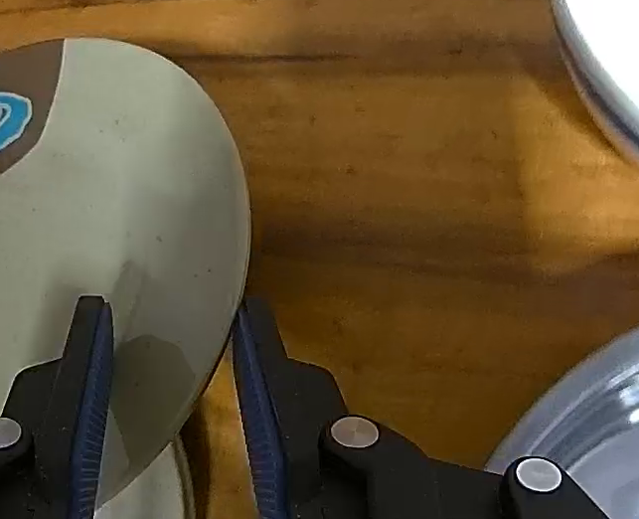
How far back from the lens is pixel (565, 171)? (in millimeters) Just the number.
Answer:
181
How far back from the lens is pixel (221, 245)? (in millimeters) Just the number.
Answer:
131
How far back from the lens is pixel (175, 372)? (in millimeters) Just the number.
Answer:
123
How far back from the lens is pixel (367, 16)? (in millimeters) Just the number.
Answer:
208
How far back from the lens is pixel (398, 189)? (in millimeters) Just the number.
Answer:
188
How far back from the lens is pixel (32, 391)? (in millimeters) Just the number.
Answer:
86
